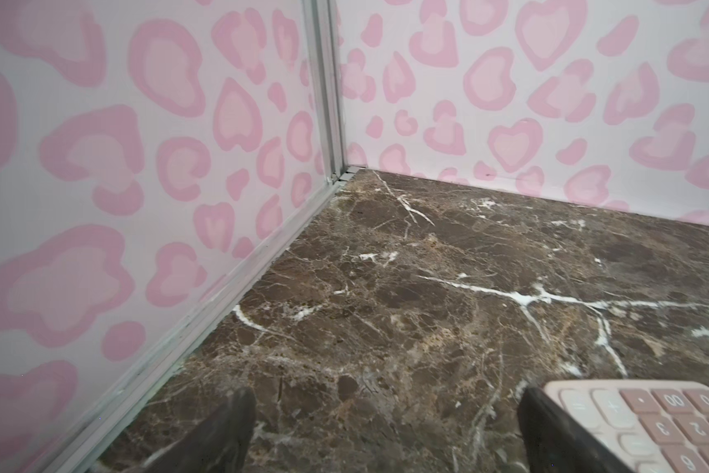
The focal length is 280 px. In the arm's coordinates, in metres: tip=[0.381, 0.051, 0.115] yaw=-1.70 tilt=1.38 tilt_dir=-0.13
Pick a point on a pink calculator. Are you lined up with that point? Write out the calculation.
Pink calculator: pixel (673, 429)
Going straight down, the gripper lands: below the image
Error right in the image ~ 0.177 m
Error up in the image ~ 0.023 m
Image right, in the arm's axes = (cos(yaw), sin(yaw)) = (cos(-1.70), sin(-1.70)) = (-0.129, -0.992)
Image up, in the arm's axes = (-sin(yaw), cos(yaw)) = (0.992, -0.129)
Move = error right * image right + error up * image up = 0.177 * (-0.129, -0.992) + 0.023 * (0.992, -0.129) = (0.000, -0.179) m
Goal = tip + move = (0.381, 0.051) + (0.000, -0.179) = (0.381, -0.128) m
Distance to move = sqrt(0.000**2 + (-0.179)**2) = 0.179 m
Lined up (within 0.02 m)? 0.179 >= 0.02, so no
